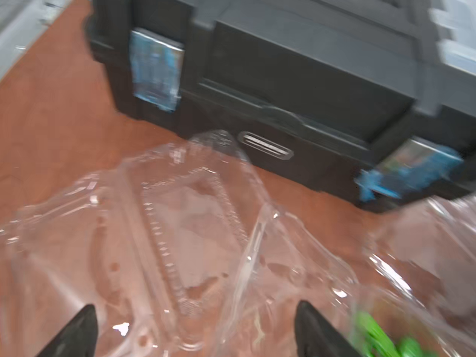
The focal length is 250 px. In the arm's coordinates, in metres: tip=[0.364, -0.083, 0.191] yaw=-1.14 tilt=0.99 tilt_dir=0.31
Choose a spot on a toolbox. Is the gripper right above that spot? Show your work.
Toolbox: pixel (367, 73)
Spot straight below the gripper: (169, 311)
Offset right in the picture ≈ 0.126 m
Offset up in the picture ≈ 0.143 m
Picture right, in the arm's axes = (cos(yaw), sin(yaw)) = (cos(-1.14), sin(-1.14)) = (0.418, -0.909)
Picture up, in the arm's axes = (-sin(yaw), cos(yaw)) = (0.909, 0.418)
Move = offset right × picture right + offset up × picture up = 0.126 × (0.418, -0.909) + 0.143 × (0.909, 0.418) = (0.183, -0.055) m
New position = tip + move = (0.364, -0.083) + (0.183, -0.055) = (0.547, -0.138) m
Length of the move = √(0.183² + (-0.055)²) = 0.191 m
Lined up (within 0.02 m)? 0.191 ≥ 0.02, so no
